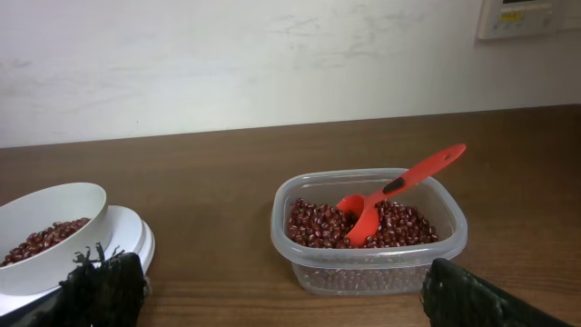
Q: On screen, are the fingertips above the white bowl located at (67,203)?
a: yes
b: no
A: b
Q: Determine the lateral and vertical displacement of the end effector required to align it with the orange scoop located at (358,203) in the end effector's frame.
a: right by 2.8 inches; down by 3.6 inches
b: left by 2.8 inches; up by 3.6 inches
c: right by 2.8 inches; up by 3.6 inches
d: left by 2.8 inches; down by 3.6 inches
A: a
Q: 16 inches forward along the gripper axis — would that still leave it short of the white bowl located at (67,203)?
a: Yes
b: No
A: b
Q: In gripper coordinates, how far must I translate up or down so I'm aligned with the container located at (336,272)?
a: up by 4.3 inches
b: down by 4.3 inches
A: b
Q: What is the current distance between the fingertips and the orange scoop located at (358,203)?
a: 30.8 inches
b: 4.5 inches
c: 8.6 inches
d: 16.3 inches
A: c
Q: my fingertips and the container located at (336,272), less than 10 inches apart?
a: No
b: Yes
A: b
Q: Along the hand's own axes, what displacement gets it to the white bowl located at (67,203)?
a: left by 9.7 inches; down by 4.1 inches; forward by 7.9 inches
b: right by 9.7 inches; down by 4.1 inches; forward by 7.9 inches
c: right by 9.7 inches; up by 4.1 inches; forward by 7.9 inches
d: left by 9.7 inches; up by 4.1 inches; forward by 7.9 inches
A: a
